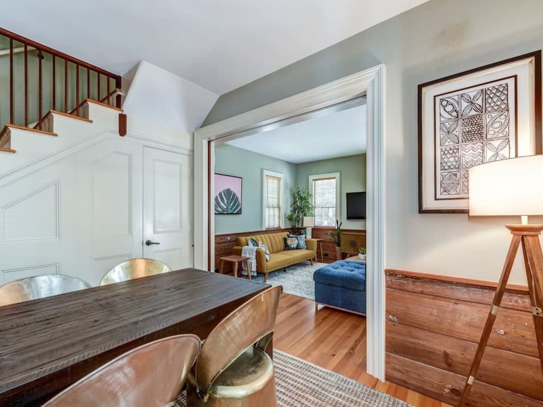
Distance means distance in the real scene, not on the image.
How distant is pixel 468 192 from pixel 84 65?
330 centimetres

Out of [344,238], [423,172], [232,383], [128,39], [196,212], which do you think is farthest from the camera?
[344,238]

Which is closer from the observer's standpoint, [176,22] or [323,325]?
[176,22]

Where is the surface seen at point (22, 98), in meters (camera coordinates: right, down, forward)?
(-2.41, -1.02, 2.39)

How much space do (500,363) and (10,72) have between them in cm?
387

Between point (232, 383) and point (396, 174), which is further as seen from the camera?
point (396, 174)

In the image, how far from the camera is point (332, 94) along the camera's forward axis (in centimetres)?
196

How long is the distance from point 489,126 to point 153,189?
9.68 feet

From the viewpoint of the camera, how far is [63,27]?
186 cm

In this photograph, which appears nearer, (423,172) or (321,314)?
(423,172)

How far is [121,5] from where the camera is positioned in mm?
1645

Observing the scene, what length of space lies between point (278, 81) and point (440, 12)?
1.30 m

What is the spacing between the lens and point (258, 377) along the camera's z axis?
102 cm

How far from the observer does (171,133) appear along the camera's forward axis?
9.69 feet

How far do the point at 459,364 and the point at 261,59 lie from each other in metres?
2.68

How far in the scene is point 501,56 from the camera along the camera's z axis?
1357 mm

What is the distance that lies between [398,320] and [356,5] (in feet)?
7.01

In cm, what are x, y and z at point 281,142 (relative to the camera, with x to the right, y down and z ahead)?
(21, -120, 482)

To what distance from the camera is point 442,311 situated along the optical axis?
150 cm

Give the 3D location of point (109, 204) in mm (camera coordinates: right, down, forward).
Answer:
(-1598, 4, 2424)

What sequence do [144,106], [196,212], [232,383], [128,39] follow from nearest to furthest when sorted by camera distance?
[232,383] → [128,39] → [144,106] → [196,212]

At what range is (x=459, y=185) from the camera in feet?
4.76

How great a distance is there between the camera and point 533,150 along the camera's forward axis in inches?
49.6
